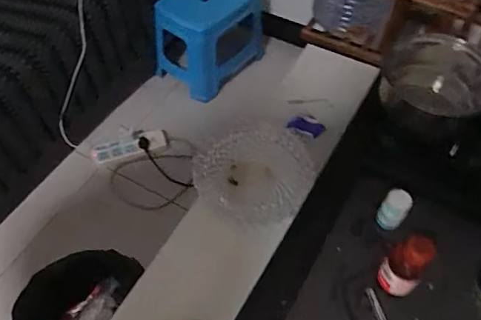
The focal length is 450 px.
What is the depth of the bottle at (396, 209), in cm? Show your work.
Endpoints: (405, 190), (381, 229)
Physical size ≈ 6.0 cm
Size in pixels = √((405 - 381)² + (229 - 190)²) = 46 px
Depth = focal length × physical size / size in pixels = 450 × 6.0 / 46 = 58.7 cm
